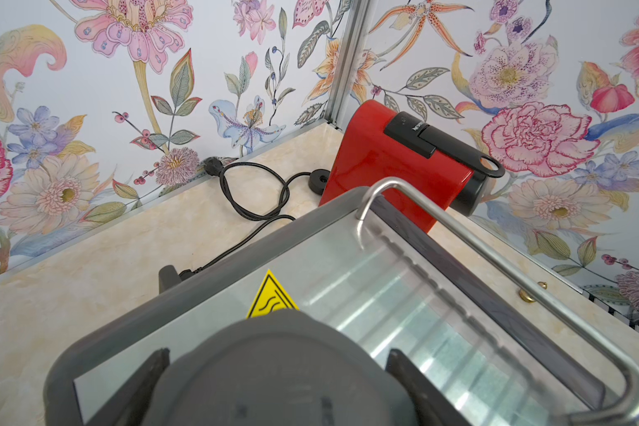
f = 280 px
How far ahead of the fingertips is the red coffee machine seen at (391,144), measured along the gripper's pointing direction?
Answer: The remaining forward travel before the fingers are even with the red coffee machine seen at (391,144) is 0.331 metres.
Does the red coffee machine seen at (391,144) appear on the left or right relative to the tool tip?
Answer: Horizontally, the red coffee machine seen at (391,144) is offset from the gripper to the right.
